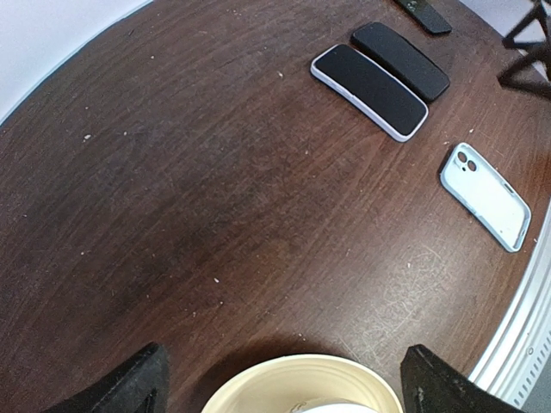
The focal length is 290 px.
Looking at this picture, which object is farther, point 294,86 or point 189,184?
point 294,86

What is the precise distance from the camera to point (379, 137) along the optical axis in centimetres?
31.9

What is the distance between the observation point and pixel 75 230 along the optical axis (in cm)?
26.3

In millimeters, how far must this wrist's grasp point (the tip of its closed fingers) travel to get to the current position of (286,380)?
164

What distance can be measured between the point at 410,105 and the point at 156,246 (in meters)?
0.34

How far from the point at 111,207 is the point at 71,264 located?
0.08 m

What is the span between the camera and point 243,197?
0.941 feet

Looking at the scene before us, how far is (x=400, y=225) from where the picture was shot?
0.960ft

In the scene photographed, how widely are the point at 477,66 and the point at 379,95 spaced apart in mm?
254

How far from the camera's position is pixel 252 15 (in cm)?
36.0

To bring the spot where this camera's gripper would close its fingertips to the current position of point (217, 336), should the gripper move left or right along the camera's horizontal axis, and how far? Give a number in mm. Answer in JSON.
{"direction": "left", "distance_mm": 62}

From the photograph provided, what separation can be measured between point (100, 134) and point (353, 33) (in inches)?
14.29

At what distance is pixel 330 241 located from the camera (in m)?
0.28

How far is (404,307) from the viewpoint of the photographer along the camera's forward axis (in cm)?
27.0

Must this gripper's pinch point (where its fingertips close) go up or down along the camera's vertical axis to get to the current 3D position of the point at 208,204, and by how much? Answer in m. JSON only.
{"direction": "up", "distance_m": 0.064}

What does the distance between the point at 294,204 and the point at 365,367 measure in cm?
17.1

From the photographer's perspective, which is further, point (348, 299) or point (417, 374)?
point (348, 299)

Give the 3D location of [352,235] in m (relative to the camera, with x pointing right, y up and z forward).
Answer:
(0.070, -0.020, 0.286)

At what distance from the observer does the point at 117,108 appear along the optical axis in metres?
0.30

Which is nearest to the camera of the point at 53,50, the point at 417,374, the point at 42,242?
the point at 417,374

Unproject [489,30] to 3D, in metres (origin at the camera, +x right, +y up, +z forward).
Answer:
(0.443, 0.396, 0.426)

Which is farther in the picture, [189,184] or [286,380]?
[189,184]

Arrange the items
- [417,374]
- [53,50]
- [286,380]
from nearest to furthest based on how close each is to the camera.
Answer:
[417,374] → [286,380] → [53,50]

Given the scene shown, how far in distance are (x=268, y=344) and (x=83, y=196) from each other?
254mm

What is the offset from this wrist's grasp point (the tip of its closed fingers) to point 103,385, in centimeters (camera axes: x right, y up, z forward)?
(-5.0, 0.6, -3.3)

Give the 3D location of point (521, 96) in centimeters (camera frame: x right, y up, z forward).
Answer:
(43.8, 21.7, 37.8)

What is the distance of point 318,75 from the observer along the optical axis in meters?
0.32
